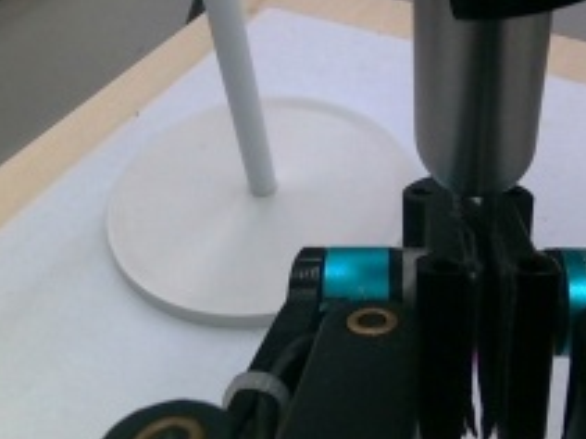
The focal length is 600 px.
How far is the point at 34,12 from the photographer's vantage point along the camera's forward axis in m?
1.984

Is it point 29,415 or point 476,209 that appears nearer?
point 476,209

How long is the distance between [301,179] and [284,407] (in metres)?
0.364

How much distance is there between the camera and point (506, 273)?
7.9 cm

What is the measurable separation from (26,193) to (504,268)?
0.454m

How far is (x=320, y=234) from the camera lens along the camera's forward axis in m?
0.394

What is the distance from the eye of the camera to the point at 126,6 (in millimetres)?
1976

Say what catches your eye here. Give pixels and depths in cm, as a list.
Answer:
- handle [481, 101]: 9.1 cm

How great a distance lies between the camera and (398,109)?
0.492 metres

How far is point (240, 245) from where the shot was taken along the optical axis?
39.5 cm

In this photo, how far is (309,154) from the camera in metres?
0.447

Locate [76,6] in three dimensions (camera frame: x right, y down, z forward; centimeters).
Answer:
(-66.0, -66.3, 199.5)

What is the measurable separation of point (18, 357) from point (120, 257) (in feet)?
0.251

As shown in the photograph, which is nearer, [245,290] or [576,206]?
[245,290]

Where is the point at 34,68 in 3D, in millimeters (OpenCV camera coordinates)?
(-691, -416, 1779)

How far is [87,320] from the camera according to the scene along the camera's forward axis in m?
0.386

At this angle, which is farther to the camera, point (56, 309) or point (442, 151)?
point (56, 309)

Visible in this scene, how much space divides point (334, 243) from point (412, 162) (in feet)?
0.303
